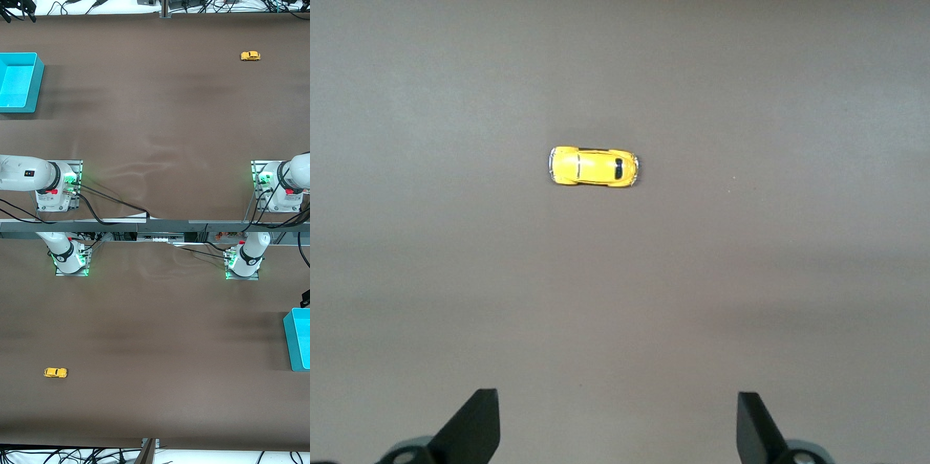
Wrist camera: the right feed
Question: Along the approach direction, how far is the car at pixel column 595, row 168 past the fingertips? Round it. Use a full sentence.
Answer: Ignoring sideways offset, the car at pixel column 595, row 168 is ahead of the fingertips along the approach axis by 14 inches.

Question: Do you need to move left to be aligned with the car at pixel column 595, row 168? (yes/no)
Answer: Yes

